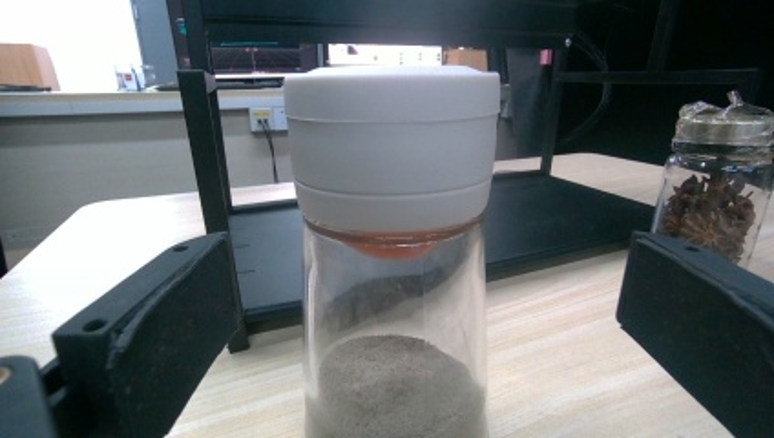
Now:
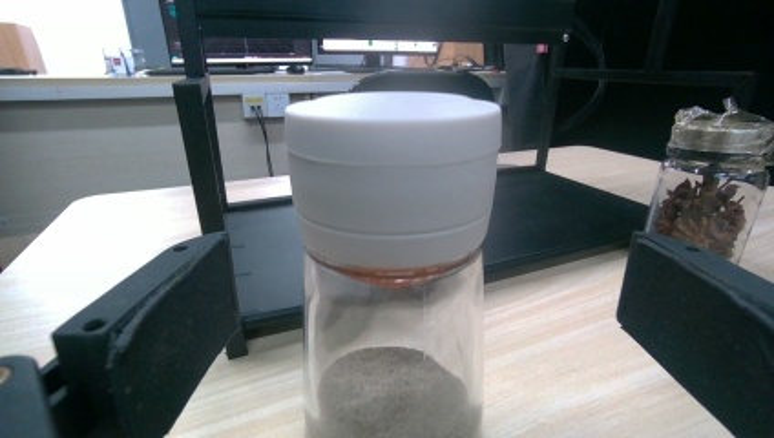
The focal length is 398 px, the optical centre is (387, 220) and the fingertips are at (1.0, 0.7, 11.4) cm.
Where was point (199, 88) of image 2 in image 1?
[203, 77]
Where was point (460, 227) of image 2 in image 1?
[461, 189]
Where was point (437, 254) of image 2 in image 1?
[437, 217]
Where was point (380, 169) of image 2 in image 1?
[377, 126]
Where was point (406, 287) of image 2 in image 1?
[407, 257]
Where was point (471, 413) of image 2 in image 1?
[475, 395]
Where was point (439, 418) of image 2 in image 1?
[441, 400]
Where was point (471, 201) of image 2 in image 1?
[471, 162]
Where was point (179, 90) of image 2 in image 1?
[182, 78]
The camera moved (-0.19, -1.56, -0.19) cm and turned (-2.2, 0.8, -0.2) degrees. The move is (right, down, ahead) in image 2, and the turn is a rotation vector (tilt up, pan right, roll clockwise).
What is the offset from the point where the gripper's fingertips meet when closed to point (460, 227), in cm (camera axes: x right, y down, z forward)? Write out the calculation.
In image 1: (461, 189)
Lens distortion: small
With the camera's turn undone = (461, 189) rotated by (2.2, -0.8, 0.2) degrees = (456, 174)
Shift in y = 174 - 227 = -53 px
Pixels from centre = 174 - 220 = -46 px
Depth = (focal length · move down - pixels from centre · move ahead) / shift = (398 · (-1.56) - (-46) · (-0.19)) / (-53) = (-620.88 - 8.74) / (-53) = -629.62 / (-53) = 11.9 cm
Right of the camera = (x - centre x) · depth / focal length = (460 - 387) · 11.9 / 398 = 2.2 cm
Down from the camera = (y - centre y) · depth / focal length = (227 - 220) · 11.9 / 398 = 0.2 cm
From the fingertips = (right, down, depth) - fingertips = (2.2, 0.2, 11.9) - (1.0, 0.7, 11.4) = (1.2, -0.5, 0.5) cm
Is that point where the fingertips would close? maybe
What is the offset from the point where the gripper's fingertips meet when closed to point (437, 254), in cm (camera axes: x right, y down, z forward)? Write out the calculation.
In image 1: (437, 217)
Lens distortion: small
With the camera's turn undone = (437, 217) rotated by (2.2, -0.8, 0.2) degrees = (431, 202)
Shift in y = 202 - 254 = -52 px
Pixels from centre = 202 - 220 = -18 px
Depth = (focal length · move down - pixels from centre · move ahead) / shift = (398 · (-1.56) - (-18) · (-0.19)) / (-52) = (-620.88 - 3.42) / (-52) = -624.3 / (-52) = 12.0 cm
Right of the camera = (x - centre x) · depth / focal length = (437 - 387) · 12.0 / 398 = 1.5 cm
Down from the camera = (y - centre y) · depth / focal length = (254 - 220) · 12.0 / 398 = 1.0 cm
From the fingertips = (right, down, depth) - fingertips = (1.5, 1.0, 12.0) - (1.0, 0.7, 11.4) = (0.5, 0.3, 0.6) cm
Is that point where the fingertips would close? maybe
